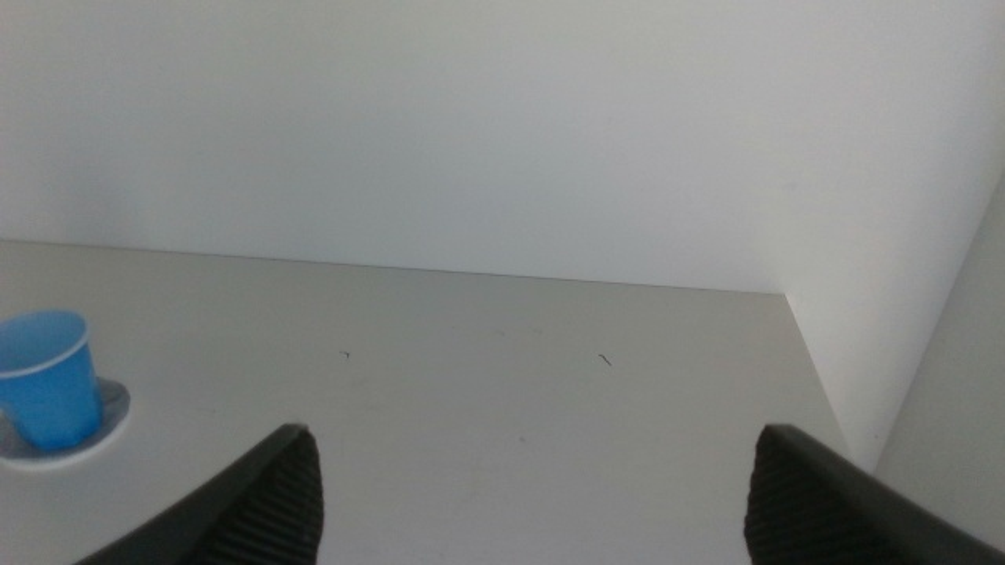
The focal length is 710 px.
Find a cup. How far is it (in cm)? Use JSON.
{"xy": [46, 377], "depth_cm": 43.4}
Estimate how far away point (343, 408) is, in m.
0.510
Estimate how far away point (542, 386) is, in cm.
54.2
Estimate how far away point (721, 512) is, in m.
0.448
